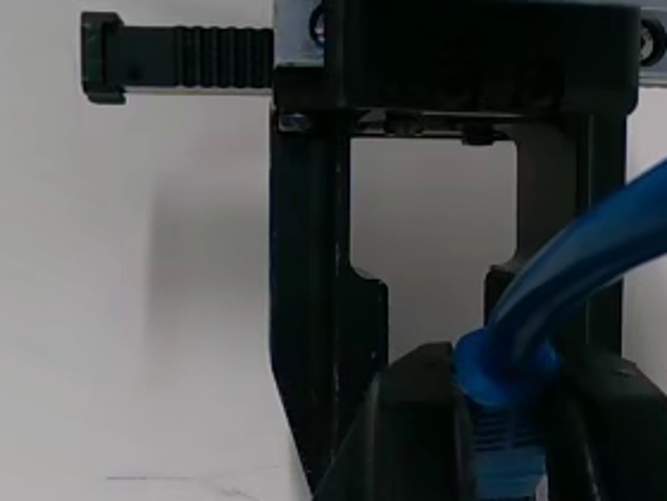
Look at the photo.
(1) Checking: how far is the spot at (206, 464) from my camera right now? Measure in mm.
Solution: 145 millimeters
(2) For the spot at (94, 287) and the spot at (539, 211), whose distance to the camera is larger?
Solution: the spot at (94, 287)
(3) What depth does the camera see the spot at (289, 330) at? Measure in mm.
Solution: 125 millimeters
